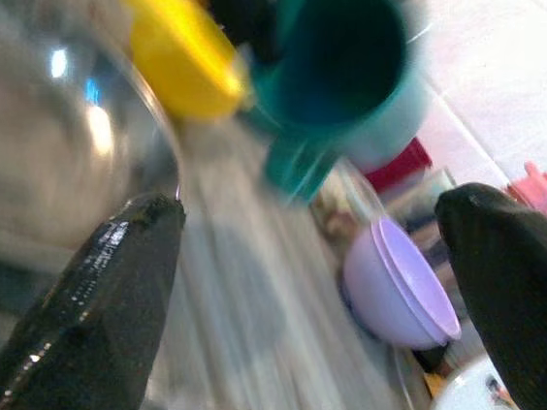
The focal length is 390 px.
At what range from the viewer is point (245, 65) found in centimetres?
18.1

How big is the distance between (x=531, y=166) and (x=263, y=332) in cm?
43.8

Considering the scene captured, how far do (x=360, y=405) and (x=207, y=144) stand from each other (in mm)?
263

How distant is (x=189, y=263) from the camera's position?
238 millimetres

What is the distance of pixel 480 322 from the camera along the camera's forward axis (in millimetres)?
81

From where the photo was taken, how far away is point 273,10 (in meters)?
0.172

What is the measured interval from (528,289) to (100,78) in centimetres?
23.7

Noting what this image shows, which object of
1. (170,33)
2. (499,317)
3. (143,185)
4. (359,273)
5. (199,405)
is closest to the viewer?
(499,317)

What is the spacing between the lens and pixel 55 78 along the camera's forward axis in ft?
0.715

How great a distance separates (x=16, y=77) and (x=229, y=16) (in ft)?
0.397

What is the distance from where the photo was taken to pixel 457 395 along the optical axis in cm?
34.5

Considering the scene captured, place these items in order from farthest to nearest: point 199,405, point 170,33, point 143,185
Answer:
point 170,33, point 143,185, point 199,405

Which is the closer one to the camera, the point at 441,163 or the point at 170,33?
the point at 170,33

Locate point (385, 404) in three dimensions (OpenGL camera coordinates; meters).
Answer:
(0.106, -0.190, -0.371)

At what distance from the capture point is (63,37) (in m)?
0.215

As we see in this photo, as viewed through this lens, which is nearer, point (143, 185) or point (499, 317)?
point (499, 317)

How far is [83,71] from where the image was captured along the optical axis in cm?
22.6

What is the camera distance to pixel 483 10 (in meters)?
0.792

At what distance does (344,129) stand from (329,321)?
0.818ft

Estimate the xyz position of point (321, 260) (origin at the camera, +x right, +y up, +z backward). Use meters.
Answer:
(0.055, -0.064, -0.450)

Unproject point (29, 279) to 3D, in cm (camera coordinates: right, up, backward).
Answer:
(-9.1, -2.8, -14.6)

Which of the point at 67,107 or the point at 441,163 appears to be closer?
the point at 67,107
